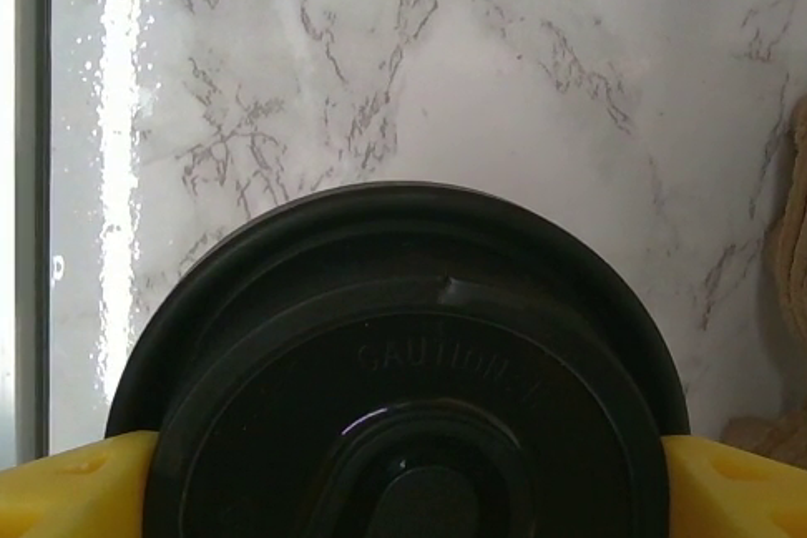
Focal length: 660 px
- Depth estimate for the takeout coffee at (402, 362), please.
- The takeout coffee at (402, 362) sits about 8.1 cm away.
- Give the up/down error between the gripper's forward axis and the takeout coffee at (402, 362), measured in the wrist camera view.
- You need 2.1 cm up.
